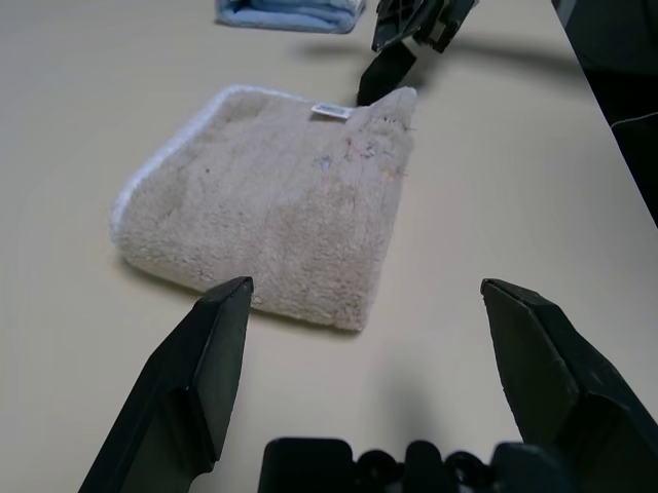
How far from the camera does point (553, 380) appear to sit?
81mm

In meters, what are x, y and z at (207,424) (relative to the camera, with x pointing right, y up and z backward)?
(-0.024, -0.035, -0.081)

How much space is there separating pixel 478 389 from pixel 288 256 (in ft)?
0.37

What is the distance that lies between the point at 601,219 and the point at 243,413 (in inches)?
10.40

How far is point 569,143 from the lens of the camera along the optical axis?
13.56 inches

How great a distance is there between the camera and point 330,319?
0.21 m

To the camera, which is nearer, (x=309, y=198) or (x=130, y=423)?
(x=130, y=423)

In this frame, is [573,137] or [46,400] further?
[573,137]

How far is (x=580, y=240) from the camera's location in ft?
0.86

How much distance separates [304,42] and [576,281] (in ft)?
1.28

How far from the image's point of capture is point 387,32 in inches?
13.04

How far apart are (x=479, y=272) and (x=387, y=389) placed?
96 mm

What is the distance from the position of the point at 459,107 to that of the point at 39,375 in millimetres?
375

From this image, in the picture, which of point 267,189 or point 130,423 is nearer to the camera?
point 130,423

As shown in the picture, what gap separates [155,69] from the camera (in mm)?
417

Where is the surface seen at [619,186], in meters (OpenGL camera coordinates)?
(0.221, 0.048, -0.306)

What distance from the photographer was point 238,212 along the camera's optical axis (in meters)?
0.23

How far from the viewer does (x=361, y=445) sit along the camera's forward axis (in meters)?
0.17

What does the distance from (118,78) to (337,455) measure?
1.461ft

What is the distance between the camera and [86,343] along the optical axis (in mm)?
202

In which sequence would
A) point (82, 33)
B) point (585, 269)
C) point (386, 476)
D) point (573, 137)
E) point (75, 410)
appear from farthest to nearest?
point (82, 33) > point (573, 137) > point (585, 269) > point (75, 410) > point (386, 476)

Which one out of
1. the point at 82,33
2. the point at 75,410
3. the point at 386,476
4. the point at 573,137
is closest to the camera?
the point at 386,476

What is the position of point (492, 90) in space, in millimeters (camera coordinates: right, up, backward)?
(166, 160, -407)
